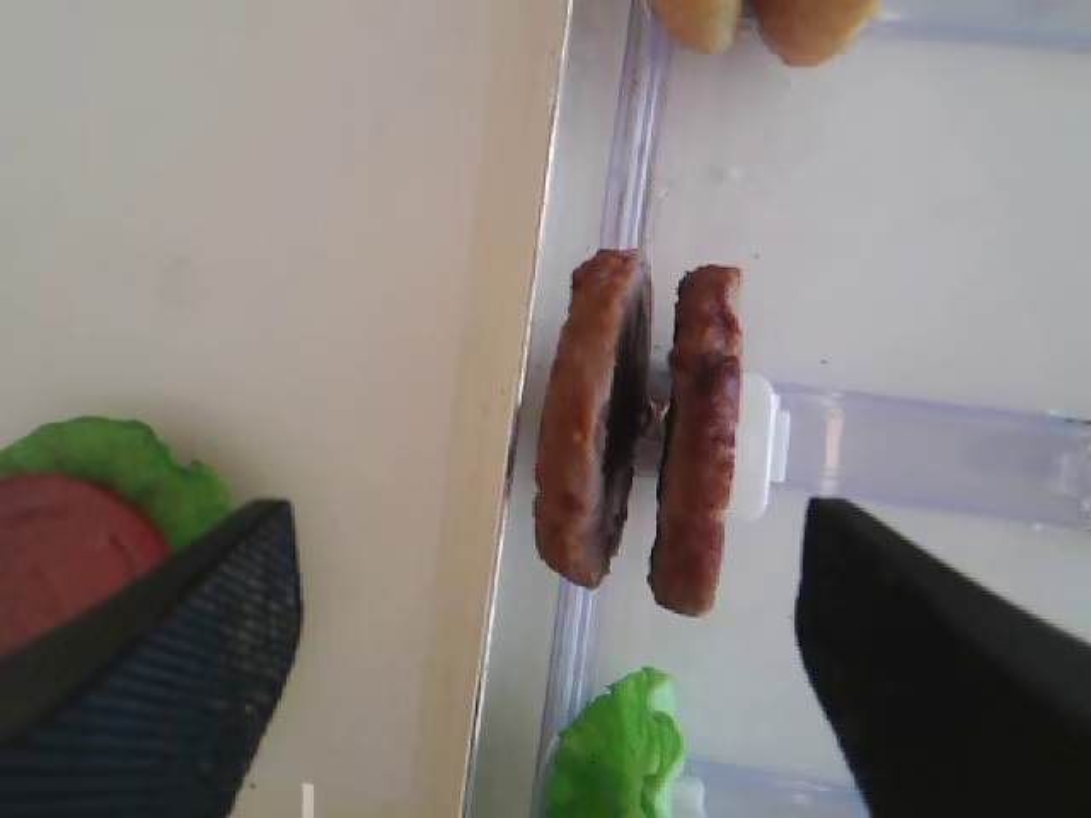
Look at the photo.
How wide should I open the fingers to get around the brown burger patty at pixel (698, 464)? The physical width of the brown burger patty at pixel (698, 464) comes out to 15 mm.
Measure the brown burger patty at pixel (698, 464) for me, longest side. The estimated length of the brown burger patty at pixel (698, 464) is 85 mm.
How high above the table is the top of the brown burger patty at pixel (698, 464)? The top of the brown burger patty at pixel (698, 464) is 97 mm above the table.
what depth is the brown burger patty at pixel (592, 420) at Measured from the camera, the brown burger patty at pixel (592, 420) is 182 mm away.
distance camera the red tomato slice The distance from the camera to the red tomato slice is 267 mm.
